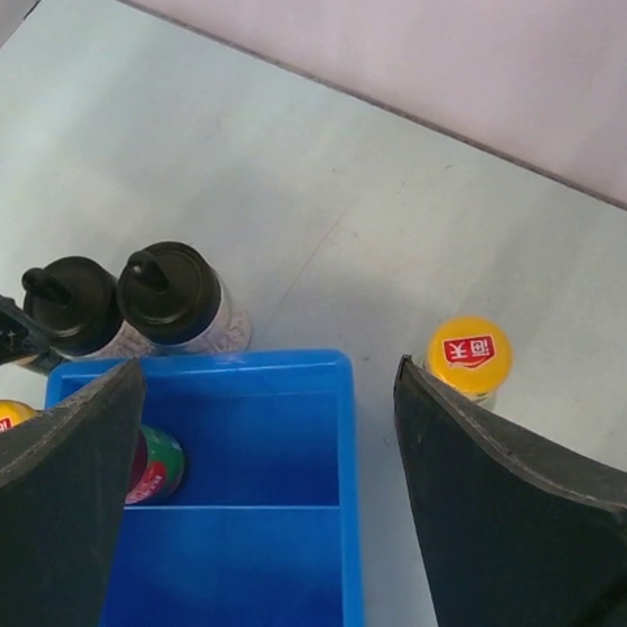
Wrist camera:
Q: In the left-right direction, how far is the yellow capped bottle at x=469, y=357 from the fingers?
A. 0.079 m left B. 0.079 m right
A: B.
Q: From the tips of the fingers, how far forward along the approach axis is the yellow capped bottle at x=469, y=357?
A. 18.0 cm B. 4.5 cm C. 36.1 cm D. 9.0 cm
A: B.
